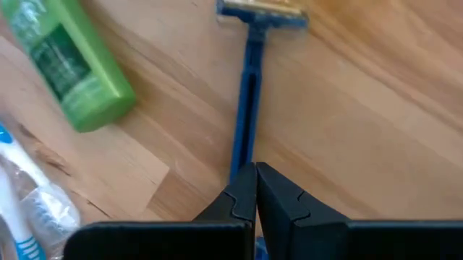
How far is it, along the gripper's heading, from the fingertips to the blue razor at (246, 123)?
Roughly 1.1 cm ahead of the tips.
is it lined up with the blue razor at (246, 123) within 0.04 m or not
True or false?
true
